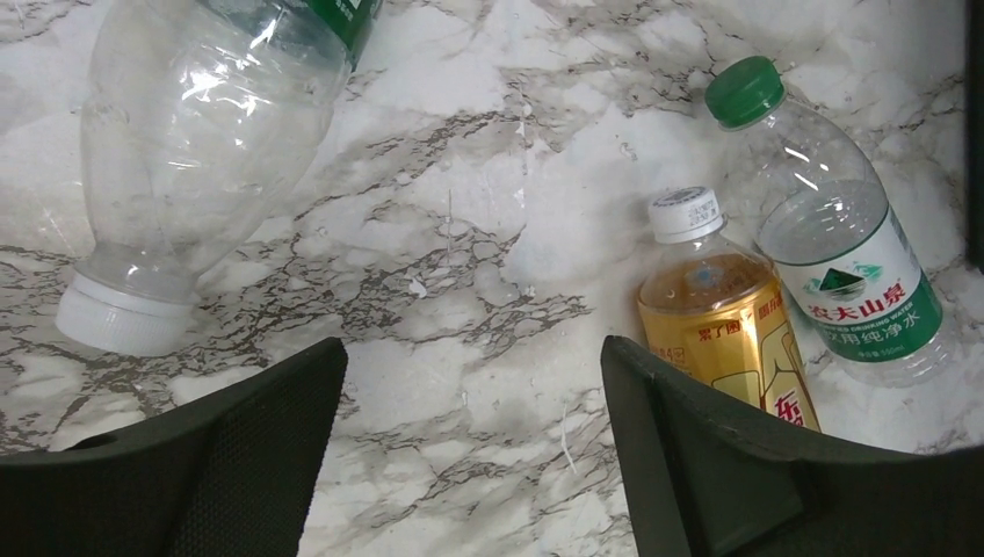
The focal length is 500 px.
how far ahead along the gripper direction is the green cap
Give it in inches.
About 5.2 in.
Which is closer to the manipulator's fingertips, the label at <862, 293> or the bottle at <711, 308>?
The bottle.
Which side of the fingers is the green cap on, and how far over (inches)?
Right by 4.9 in.
